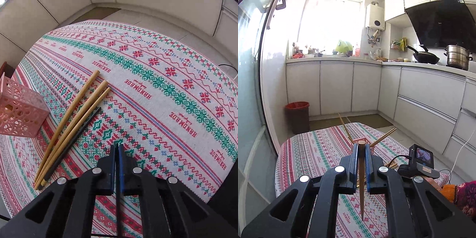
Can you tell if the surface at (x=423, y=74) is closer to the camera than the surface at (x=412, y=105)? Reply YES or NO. YES.
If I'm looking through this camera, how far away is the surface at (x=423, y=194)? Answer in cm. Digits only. 5.0
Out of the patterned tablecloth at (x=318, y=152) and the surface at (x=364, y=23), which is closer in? patterned tablecloth at (x=318, y=152)
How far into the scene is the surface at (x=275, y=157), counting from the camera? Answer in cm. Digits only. 38.7
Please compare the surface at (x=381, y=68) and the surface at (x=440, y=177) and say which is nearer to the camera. surface at (x=440, y=177)
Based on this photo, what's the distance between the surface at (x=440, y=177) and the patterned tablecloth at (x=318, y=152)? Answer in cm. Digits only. 58.5
